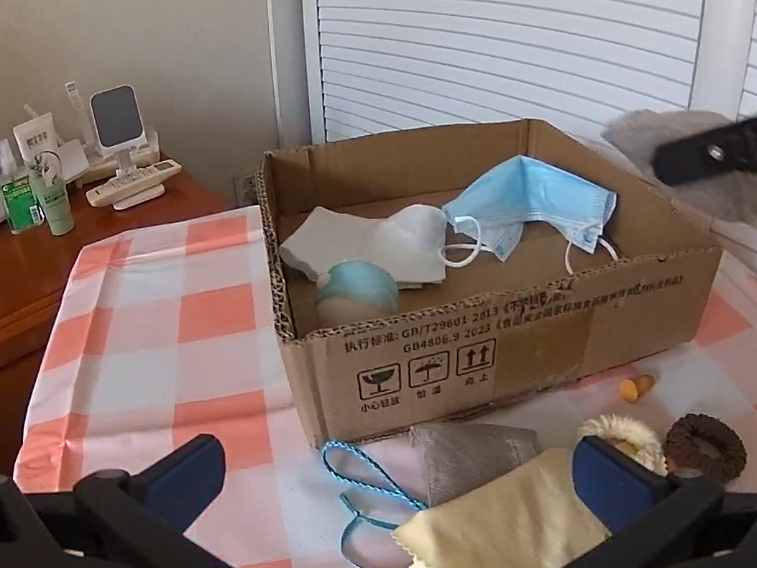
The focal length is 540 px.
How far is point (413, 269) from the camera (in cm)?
35.2
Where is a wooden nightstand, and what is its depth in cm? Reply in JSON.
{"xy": [24, 269], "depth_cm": 52.2}
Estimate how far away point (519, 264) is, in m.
0.37
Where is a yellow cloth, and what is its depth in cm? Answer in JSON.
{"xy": [506, 532], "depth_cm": 19.5}
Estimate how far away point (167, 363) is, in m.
0.32
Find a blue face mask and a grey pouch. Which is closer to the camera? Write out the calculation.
Blue face mask: at (531, 208), depth ≈ 40.9 cm
Grey pouch: at (466, 456), depth ≈ 23.1 cm
Compare the depths: 23.1 < 40.9
Answer: grey pouch
